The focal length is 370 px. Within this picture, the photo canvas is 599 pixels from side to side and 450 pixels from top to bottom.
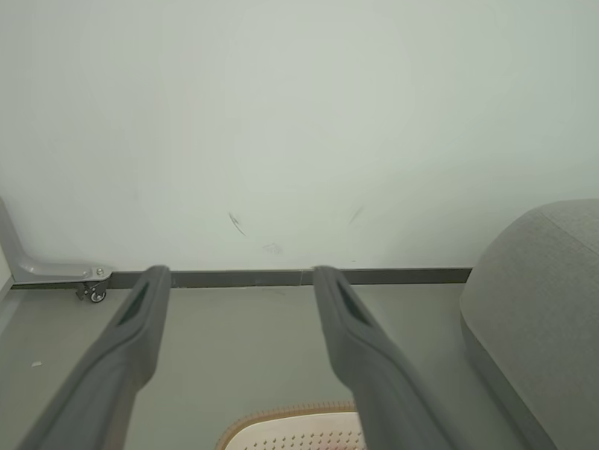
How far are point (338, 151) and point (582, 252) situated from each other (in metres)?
0.424

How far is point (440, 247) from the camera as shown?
92.5 cm

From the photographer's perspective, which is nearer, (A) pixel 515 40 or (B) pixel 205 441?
(B) pixel 205 441

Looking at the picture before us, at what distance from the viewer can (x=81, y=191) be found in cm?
69.3

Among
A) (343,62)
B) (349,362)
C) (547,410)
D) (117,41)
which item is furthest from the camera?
(343,62)

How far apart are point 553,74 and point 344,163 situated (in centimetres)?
41.4

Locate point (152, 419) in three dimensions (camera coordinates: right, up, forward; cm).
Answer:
(-24.3, -32.5, 55.4)

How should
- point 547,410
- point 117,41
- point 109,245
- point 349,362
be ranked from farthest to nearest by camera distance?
point 109,245, point 117,41, point 547,410, point 349,362

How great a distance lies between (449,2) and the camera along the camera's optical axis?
2.151ft

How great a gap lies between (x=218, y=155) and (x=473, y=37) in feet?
1.639

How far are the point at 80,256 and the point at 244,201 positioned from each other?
395mm

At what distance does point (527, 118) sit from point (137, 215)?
2.683ft

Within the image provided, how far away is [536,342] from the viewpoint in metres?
0.533

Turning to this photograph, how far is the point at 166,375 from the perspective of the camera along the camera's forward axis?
63.0 centimetres

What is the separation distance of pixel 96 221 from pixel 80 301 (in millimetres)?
181

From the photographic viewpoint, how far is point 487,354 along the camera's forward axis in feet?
2.081

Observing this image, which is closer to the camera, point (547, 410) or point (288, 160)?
point (547, 410)

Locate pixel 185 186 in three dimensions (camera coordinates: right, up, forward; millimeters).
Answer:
(-235, 80, 733)

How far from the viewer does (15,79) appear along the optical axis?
0.581 meters

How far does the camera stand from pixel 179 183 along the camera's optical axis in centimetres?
72.7

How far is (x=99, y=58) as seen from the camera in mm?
596

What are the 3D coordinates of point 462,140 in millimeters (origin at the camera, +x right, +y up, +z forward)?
(326, 168, 790)
